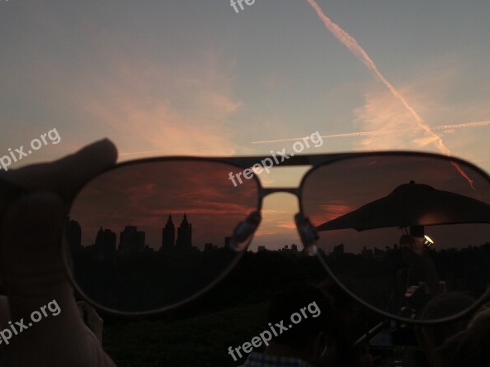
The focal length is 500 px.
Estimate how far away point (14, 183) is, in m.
0.100
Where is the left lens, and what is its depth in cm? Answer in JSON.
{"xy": [407, 231], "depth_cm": 14.9}
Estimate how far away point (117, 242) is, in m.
0.132
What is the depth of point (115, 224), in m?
0.132
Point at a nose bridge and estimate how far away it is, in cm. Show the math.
Pixel: (281, 190)
Edges: (260, 191), (300, 193)
Size in pixels = √((300 − 260)² + (193 − 191)²) = 40 px
Real size ≈ 1.1 cm
Depth = focal length × real size ÷ size in pixels = 500 × 1.1 ÷ 40 = 13.8 cm
